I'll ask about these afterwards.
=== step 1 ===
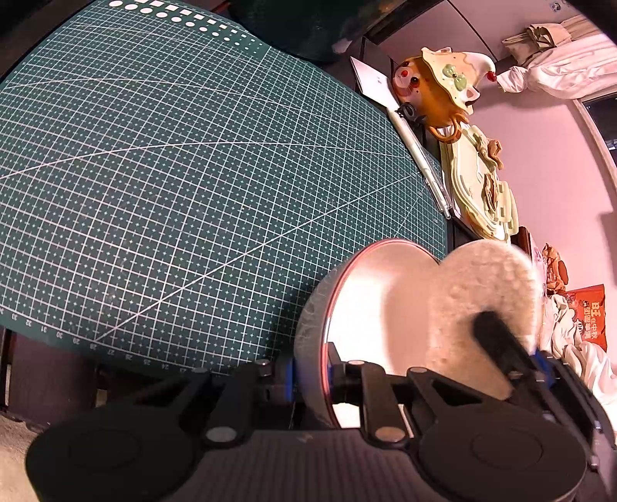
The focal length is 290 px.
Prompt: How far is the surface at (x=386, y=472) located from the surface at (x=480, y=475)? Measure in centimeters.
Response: around 2.1 cm

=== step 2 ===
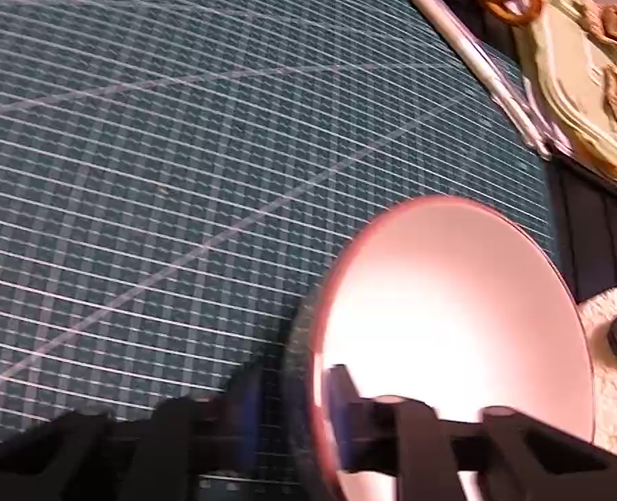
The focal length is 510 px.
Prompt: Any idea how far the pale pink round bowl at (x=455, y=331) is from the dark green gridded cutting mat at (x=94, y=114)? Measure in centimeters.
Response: around 15.7 cm

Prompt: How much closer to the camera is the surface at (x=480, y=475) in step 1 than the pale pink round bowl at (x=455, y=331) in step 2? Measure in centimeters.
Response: 13.2 cm

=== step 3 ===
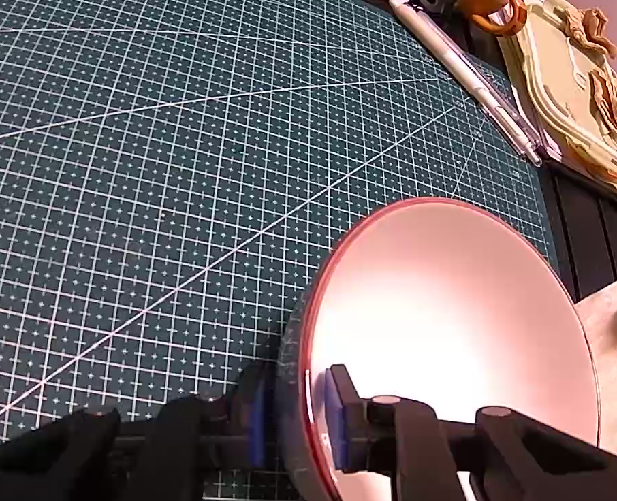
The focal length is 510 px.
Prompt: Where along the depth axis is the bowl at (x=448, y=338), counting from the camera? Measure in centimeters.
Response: around 17.7 cm

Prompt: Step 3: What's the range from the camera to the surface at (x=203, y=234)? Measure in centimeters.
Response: around 18.5 cm

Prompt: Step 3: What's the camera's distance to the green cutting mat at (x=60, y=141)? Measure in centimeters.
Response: around 17.2 cm

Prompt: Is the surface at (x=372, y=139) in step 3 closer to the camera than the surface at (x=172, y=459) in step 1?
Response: no

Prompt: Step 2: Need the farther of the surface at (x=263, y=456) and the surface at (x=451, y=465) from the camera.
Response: the surface at (x=263, y=456)

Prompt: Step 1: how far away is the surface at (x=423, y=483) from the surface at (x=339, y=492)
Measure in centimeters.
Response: around 1.8 cm

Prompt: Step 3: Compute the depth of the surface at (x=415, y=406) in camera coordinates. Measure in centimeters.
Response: around 9.7 cm

